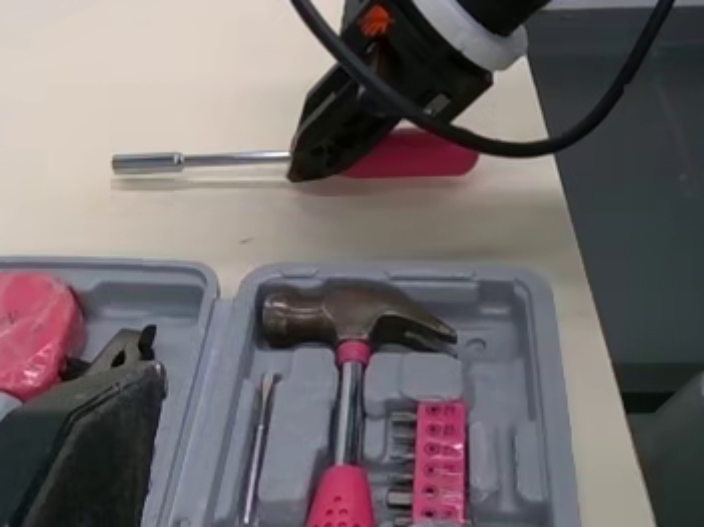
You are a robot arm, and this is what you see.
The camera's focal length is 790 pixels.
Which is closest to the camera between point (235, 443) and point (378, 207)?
point (235, 443)
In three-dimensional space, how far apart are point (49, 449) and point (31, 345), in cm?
about 24.3 cm
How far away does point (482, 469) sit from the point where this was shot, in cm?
about 24.9 cm
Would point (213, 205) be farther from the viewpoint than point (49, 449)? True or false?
true
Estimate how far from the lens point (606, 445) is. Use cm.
about 27.3 cm
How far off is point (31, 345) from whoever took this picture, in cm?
about 29.4 cm
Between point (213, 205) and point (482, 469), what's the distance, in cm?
about 18.6 cm
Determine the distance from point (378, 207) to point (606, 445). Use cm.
about 14.9 cm
